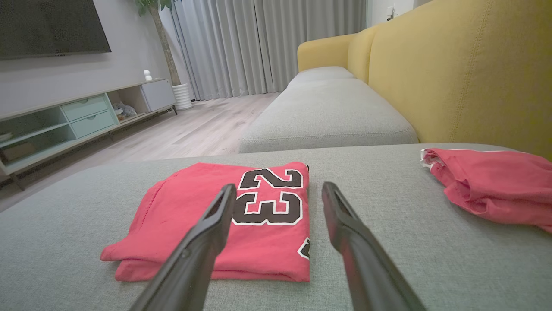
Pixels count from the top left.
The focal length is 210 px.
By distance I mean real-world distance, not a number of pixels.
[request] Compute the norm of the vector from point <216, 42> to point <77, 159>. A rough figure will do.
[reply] Looks like 2.7 m.
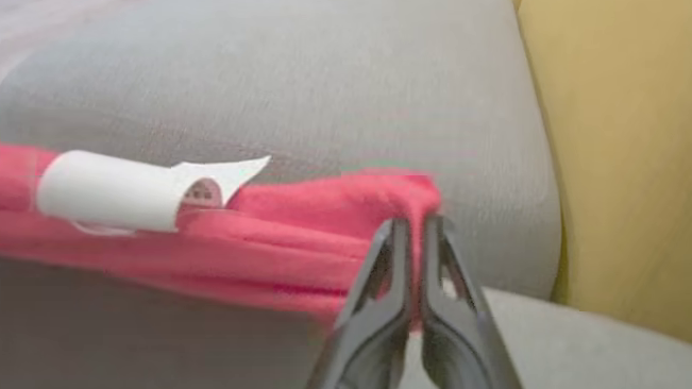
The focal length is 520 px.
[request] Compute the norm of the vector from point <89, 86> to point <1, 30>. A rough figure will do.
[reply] Looks like 1.1 m.
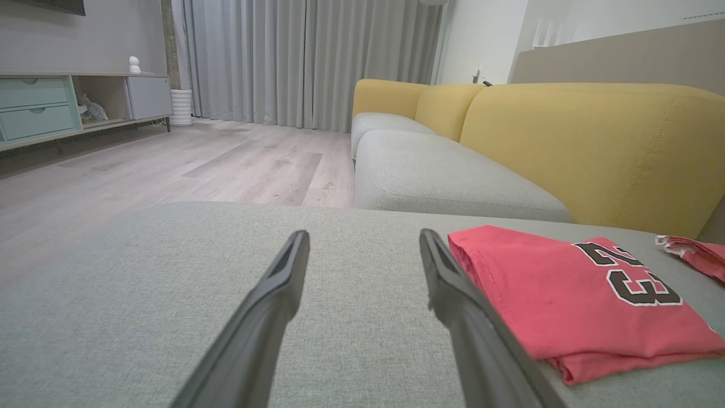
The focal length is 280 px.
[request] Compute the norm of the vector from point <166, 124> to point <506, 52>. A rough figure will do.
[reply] Looks like 2.9 m.
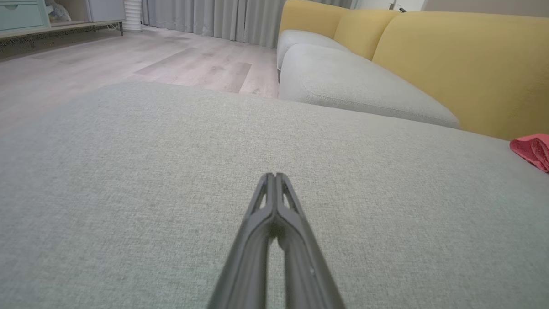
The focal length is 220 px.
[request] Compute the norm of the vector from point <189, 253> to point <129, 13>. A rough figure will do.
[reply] Looks like 3.4 m.
